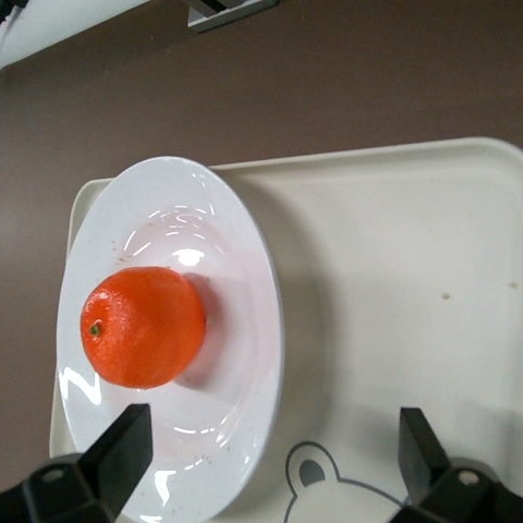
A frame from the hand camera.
| plate pixel | 161,458 |
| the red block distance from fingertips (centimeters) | red block not visible |
| Aim at the orange at 144,327 image vertical direction | up |
